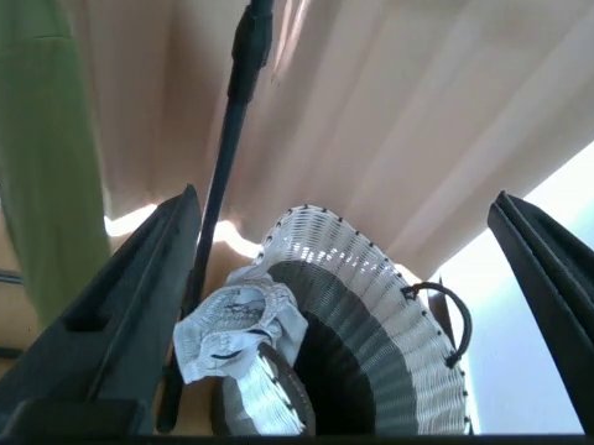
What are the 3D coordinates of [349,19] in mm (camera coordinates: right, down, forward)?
(90, -346, 672)

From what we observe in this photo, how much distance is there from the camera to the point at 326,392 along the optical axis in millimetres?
878

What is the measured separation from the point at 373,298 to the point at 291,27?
49.8cm

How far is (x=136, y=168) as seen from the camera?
0.963 meters

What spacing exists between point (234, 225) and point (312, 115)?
43.9 centimetres

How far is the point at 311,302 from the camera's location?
86.9 centimetres

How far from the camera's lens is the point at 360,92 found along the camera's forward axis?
0.792 meters

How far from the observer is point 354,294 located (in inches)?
30.53

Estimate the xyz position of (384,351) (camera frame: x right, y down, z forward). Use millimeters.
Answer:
(168, 249, 756)

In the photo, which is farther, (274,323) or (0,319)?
(0,319)

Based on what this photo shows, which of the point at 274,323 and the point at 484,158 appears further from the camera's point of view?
the point at 484,158

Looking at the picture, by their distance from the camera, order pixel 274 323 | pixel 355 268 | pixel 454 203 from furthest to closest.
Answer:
pixel 454 203
pixel 355 268
pixel 274 323

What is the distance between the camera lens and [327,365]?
886 mm

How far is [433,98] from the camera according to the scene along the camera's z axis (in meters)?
0.793

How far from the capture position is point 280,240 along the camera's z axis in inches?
29.87

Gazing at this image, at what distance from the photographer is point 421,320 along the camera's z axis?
626mm

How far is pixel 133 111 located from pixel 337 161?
44.9 cm

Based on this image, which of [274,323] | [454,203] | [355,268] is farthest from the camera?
[454,203]

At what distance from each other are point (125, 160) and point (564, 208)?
3.230 ft

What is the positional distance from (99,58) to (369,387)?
0.817 metres

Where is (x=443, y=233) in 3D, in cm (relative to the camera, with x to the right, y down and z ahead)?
(42.2, 3.1, 112.5)

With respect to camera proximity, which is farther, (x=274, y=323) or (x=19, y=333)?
(x=19, y=333)

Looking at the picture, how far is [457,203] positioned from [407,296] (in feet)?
1.553
